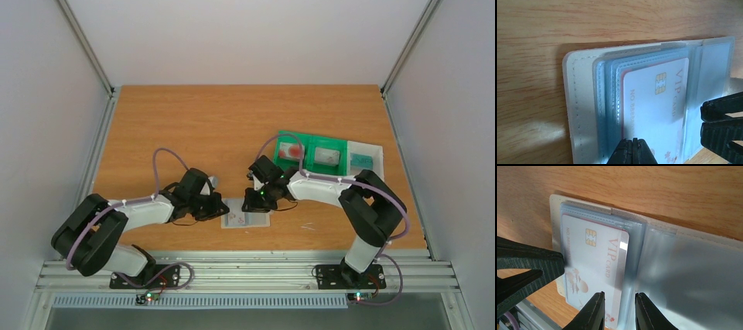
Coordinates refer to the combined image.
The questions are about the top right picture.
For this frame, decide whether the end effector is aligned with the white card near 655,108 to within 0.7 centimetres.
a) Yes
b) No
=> b)
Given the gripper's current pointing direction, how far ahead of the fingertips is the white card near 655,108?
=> 0.7 inches.
